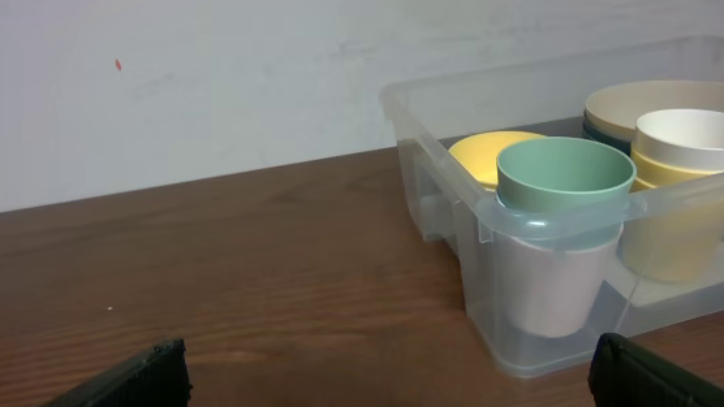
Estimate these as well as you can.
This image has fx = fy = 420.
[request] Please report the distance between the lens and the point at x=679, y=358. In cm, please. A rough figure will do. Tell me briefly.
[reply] From where the picture was taken, the point at x=679, y=358 is about 27 centimetres away.
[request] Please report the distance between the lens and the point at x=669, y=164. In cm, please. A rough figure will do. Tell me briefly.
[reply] From where the picture was taken, the point at x=669, y=164 is about 27 centimetres away.
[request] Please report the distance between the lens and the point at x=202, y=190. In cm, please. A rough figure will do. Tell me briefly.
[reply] From where the picture was taken, the point at x=202, y=190 is about 58 centimetres away.
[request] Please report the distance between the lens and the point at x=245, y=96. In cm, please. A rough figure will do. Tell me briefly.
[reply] From where the picture was taken, the point at x=245, y=96 is about 56 centimetres away.
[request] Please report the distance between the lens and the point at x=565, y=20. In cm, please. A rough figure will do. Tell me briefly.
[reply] From where the picture was taken, the point at x=565, y=20 is about 56 centimetres away.
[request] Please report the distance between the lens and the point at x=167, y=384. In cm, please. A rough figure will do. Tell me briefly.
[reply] From where the picture was taken, the point at x=167, y=384 is about 9 centimetres away.
